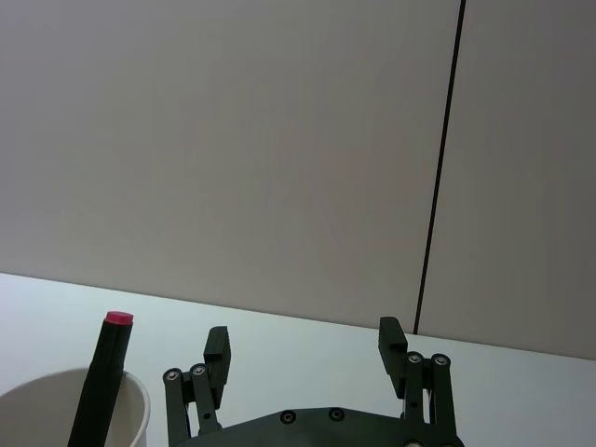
Q1. Which of the spot at pixel <453, 197> or the spot at pixel <159, 143> is the shorter distance from the camera?
A1. I'd say the spot at pixel <453, 197>.

Q2. Tell me if the spot at pixel <41, 192> is nearer to the camera than 10 in. Reply YES or NO.
A2. NO

Q3. Is the spot at pixel <29, 334> nearer to the camera than the spot at pixel <473, 166>, or the other way round?
A3. The spot at pixel <473, 166> is closer to the camera.

Q4. Taking depth into account, what's the distance between the spot at pixel <29, 334> and the spot at pixel <453, 197>?
A4. That's roughly 19.5 in.

Q5. distance between the spot at pixel <41, 192> and the spot at pixel <80, 223>?
A5. Roughly 2.6 in in a straight line.

Q6. Figure out the depth difference between the spot at pixel <80, 223> and the closer spot at pixel <200, 75>
A6. That's about 4.3 in.

